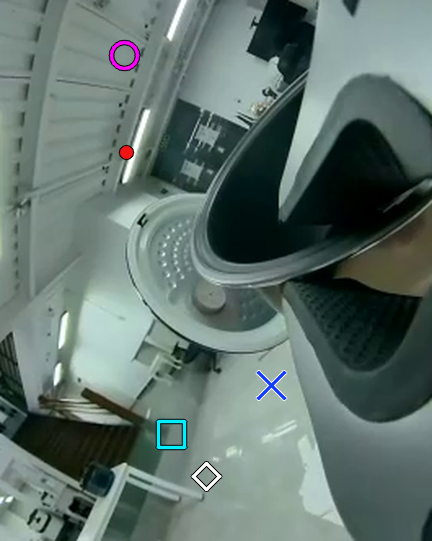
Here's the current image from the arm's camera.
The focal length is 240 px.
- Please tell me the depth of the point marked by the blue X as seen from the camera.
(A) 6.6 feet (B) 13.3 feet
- A
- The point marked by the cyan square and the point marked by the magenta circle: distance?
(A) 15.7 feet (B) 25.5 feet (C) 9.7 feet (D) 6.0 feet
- A
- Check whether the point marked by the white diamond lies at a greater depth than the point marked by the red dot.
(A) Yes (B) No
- B
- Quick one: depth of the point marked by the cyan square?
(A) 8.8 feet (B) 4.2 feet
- A
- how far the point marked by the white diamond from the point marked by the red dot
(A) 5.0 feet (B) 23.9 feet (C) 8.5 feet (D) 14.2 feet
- D
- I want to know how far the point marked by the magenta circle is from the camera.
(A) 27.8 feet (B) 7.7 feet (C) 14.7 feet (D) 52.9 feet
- B
